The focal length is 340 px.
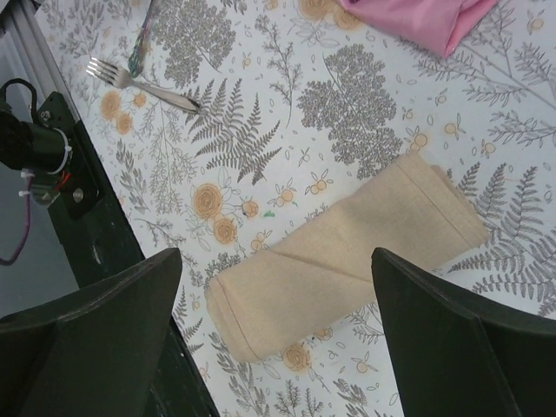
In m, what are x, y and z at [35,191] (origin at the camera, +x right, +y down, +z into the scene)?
(-0.377, -0.032, 0.523)

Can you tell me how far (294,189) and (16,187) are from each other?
496 millimetres

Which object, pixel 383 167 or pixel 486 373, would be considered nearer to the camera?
pixel 486 373

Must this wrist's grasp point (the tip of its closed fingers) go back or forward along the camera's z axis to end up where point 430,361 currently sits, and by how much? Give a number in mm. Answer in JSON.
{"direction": "back", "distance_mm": 58}

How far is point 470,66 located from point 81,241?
503 millimetres

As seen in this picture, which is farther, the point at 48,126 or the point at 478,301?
the point at 48,126

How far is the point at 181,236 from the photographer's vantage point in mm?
397

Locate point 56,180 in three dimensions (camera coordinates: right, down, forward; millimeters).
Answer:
(-321, -46, 490)

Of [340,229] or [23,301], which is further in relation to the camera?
[23,301]

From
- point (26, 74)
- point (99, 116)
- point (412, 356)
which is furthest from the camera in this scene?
point (26, 74)

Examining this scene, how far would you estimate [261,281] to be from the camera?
32.4 cm

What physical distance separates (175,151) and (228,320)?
207 mm

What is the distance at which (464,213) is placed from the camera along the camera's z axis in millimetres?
244

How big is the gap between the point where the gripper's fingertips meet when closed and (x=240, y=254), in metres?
0.22

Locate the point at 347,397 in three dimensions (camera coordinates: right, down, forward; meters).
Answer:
(0.063, 0.167, 0.306)

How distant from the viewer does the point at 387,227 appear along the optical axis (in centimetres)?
27.6

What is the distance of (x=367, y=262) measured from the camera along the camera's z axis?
29.0 centimetres

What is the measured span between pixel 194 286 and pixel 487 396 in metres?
0.35

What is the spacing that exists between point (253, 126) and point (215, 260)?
0.494 feet

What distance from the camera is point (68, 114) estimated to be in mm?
498

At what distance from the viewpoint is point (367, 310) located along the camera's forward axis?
30.4 centimetres

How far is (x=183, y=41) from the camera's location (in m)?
0.41

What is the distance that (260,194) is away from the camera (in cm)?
35.6

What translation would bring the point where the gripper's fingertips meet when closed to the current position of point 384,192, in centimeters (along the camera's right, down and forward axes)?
(8.8, -3.5, 12.8)

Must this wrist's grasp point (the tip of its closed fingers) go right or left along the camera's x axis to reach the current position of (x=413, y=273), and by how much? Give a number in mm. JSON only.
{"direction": "right", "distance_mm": 45}

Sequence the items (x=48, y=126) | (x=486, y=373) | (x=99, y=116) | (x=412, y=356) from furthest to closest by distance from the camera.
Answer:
1. (x=48, y=126)
2. (x=99, y=116)
3. (x=412, y=356)
4. (x=486, y=373)

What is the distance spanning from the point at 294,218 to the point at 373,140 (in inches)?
4.08
